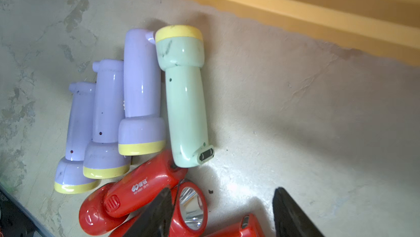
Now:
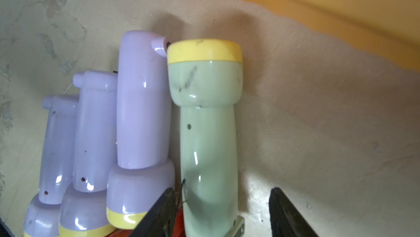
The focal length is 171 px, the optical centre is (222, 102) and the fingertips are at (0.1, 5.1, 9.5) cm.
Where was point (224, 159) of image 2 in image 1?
[195, 99]
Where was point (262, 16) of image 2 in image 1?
[216, 14]
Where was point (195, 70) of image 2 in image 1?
[171, 42]
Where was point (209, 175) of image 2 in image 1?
[185, 109]
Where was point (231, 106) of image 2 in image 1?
[197, 68]
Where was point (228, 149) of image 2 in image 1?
[196, 94]
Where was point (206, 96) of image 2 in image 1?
[179, 58]
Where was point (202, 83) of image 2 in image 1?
[176, 50]
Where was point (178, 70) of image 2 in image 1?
[161, 44]
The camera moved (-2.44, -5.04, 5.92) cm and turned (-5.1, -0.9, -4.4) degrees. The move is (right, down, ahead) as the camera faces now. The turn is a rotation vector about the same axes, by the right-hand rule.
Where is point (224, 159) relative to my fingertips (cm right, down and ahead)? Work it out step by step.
Match in image 1: (195, 99)
Lens distortion: small
Without the rotation = (195, 99) rotated by (5.1, 0.9, 4.4) degrees = (198, 82)
Disparity in y = 82 - 159 = -77 px
Pixels from centre = 82 - 102 = -20 px
Depth = (focal length · move down - pixels from centre · move ahead) / disparity = (171 · (-5.04) - (-20) · 5.92) / (-77) = (-861.84 - (-118.4)) / (-77) = -743.44 / (-77) = 9.7 cm
Right of the camera ≈ 0.1 cm
Down from the camera ≈ 3.0 cm
From the fingertips = (right, down, depth) - fingertips = (0.1, 3.0, 9.7) - (0.1, 5.1, 9.5) = (0.0, -2.1, 0.2) cm
Between the fingers? maybe
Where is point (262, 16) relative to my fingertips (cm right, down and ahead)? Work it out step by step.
Match in image 1: (216, 14)
Lens distortion: small
Without the rotation = (216, 14) rotated by (5.1, 0.9, 4.4) degrees = (226, -6)
Disparity in x = 226 - 262 = -36 px
Pixels from centre = 226 - 222 = 4 px
Depth = (focal length · move right - pixels from centre · move ahead) / disparity = (171 · (-2.44) - 4 · 5.92) / (-36) = (-417.24 - 23.68) / (-36) = -440.92 / (-36) = 12.2 cm
Right of the camera ≈ 2.9 cm
Down from the camera ≈ -5.7 cm
From the fingertips = (right, down, depth) - fingertips = (2.9, -5.7, 12.2) - (0.1, 5.1, 9.5) = (2.8, -10.8, 2.7) cm
Between the fingers? no
